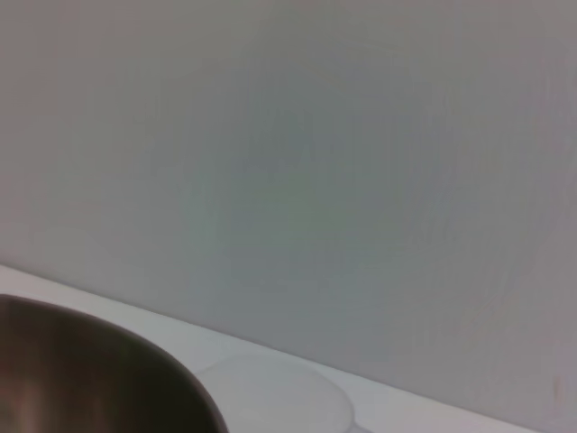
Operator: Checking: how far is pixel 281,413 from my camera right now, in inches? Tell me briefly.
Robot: The estimated depth of pixel 281,413 from the camera is 14.0 inches.
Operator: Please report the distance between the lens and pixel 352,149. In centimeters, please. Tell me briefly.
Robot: The camera is separated from pixel 352,149 by 36.9 centimeters.
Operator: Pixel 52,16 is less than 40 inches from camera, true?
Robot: Yes.
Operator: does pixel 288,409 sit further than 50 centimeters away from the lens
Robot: No.
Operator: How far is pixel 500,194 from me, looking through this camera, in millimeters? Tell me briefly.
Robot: The estimated depth of pixel 500,194 from the camera is 339 millimeters.
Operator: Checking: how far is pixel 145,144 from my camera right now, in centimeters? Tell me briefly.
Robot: The distance between the lens and pixel 145,144 is 44.1 centimeters.
